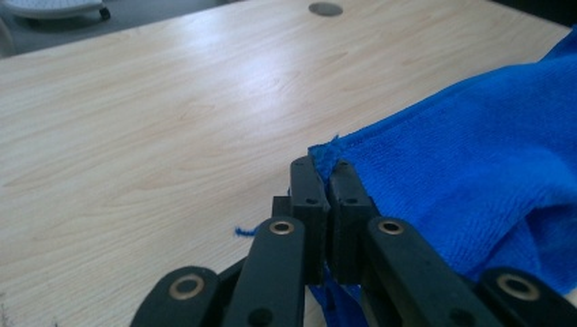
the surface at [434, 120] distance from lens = 19.5 centimetres.
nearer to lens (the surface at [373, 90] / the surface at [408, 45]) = The surface at [373, 90].
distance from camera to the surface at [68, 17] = 147.0 centimetres.
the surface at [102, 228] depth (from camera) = 18.4 centimetres.
